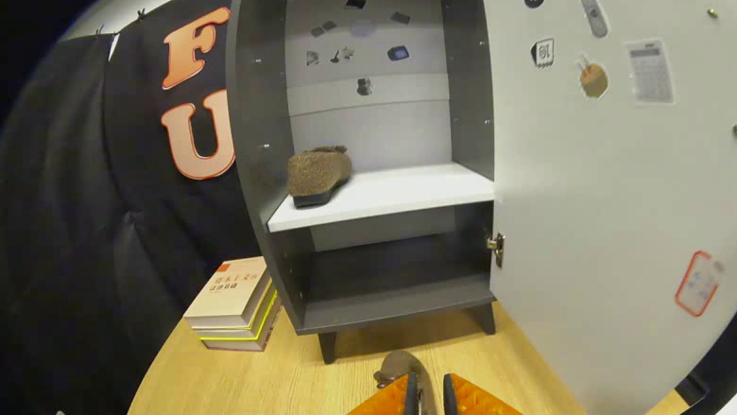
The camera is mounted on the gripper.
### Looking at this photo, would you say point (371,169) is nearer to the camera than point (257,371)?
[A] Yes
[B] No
[B]

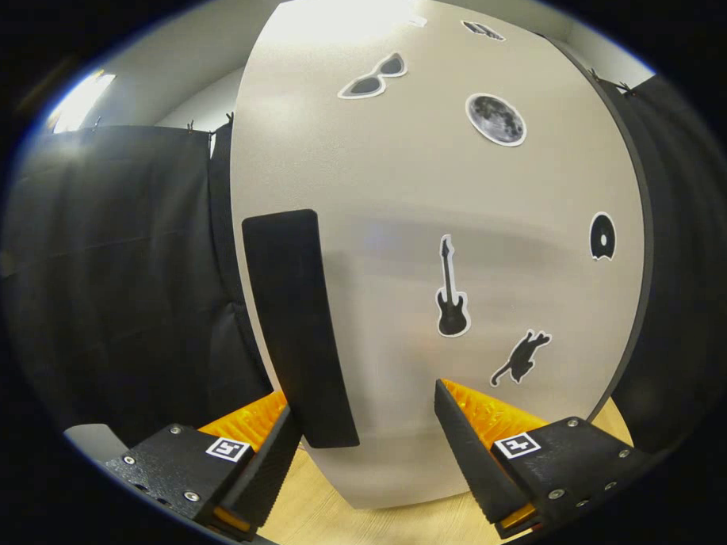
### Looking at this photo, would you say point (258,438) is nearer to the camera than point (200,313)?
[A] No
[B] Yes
[B]

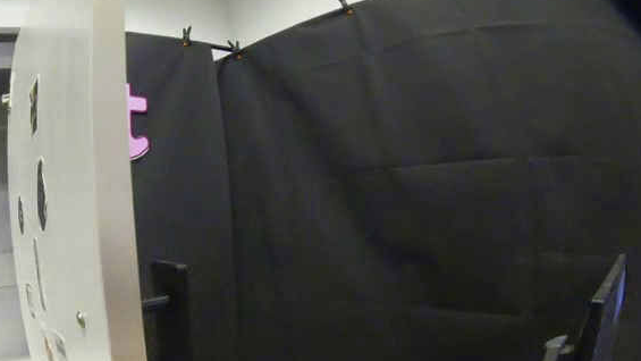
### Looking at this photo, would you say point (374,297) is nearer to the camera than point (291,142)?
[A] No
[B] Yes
[B]

